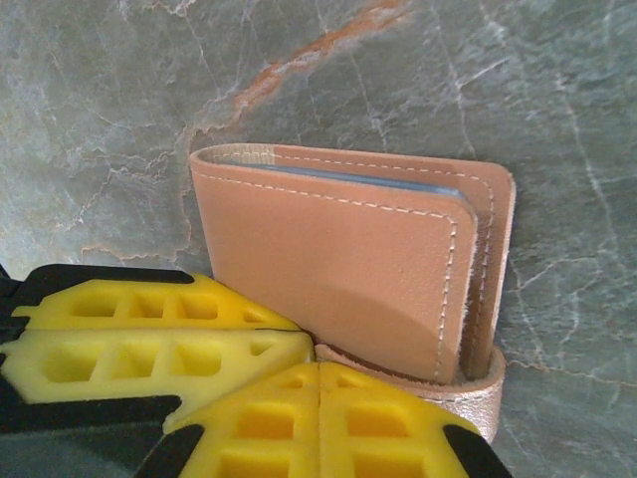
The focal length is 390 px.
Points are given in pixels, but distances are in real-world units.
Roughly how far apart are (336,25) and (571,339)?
83mm

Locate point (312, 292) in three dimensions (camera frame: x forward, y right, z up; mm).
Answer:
(92, -2, -13)

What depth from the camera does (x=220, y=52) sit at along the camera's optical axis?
0.336ft

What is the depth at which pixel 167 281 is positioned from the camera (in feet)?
0.35

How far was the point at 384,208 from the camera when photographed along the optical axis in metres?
0.07

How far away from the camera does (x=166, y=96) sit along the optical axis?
0.393 feet

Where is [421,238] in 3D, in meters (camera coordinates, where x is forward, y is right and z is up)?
(0.071, 0.018, 0.000)

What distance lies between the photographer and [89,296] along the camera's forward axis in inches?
3.76

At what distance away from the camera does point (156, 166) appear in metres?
0.14

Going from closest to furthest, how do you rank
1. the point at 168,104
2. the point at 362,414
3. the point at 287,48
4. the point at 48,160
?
the point at 362,414 → the point at 287,48 → the point at 168,104 → the point at 48,160

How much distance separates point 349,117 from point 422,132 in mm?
18

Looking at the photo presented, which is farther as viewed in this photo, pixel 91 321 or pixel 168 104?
pixel 168 104

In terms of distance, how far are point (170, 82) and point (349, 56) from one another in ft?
0.20

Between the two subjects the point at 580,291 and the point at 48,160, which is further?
the point at 48,160

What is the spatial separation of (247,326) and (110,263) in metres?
0.12

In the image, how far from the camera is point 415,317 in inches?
3.07

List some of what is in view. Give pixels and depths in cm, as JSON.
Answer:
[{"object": "grey-blue credit card", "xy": [368, 179], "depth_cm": 7.9}]

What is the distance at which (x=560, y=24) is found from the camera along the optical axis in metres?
0.06
